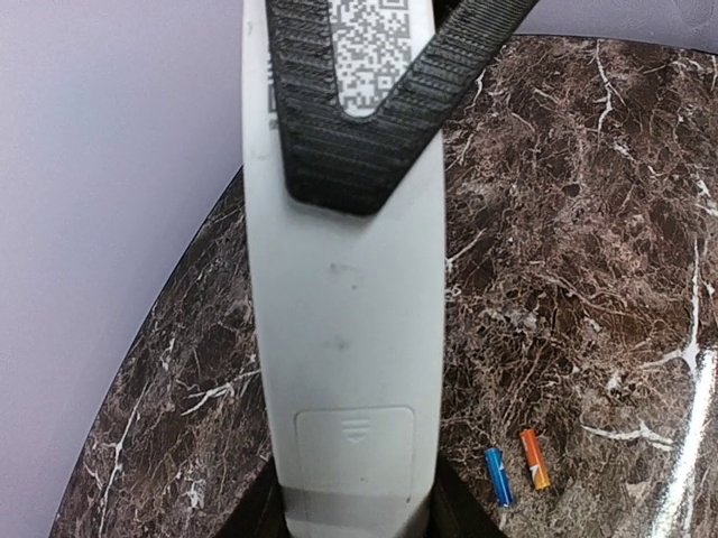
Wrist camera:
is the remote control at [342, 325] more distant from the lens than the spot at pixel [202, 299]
no
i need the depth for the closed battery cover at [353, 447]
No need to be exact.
72 mm
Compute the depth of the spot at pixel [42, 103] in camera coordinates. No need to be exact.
339 mm
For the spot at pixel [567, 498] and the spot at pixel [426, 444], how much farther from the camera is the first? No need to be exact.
125 mm
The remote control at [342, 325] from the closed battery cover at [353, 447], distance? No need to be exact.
27 mm
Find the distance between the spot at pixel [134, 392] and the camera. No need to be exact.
433 mm
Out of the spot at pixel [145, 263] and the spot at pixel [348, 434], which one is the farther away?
the spot at pixel [145, 263]
